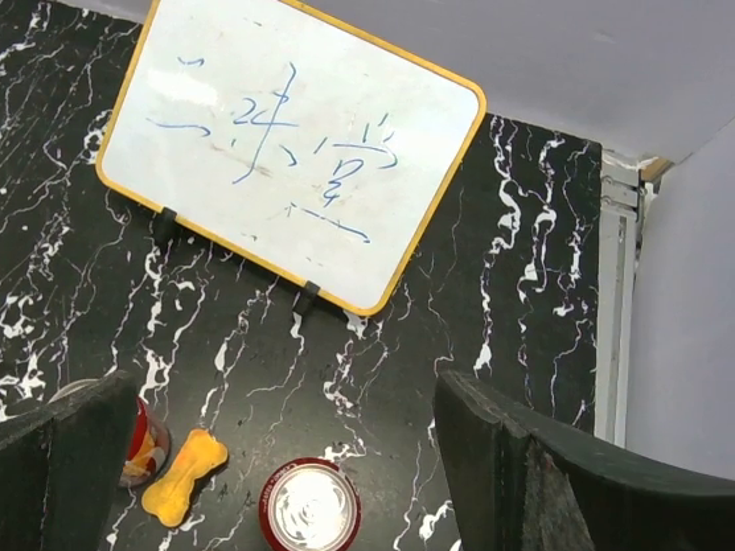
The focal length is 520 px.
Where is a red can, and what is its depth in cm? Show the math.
Position in the image: (309, 508)
Edges: (258, 510), (361, 510)
Size in the image = 361 − 258 = 103 px
Physical size ≈ 6.3 cm
Depth = focal length × physical size / size in the image = 520 × 6.3 / 103 = 31.8 cm
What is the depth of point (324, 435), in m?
0.45
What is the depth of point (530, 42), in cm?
52.4
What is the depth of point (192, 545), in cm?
40.4
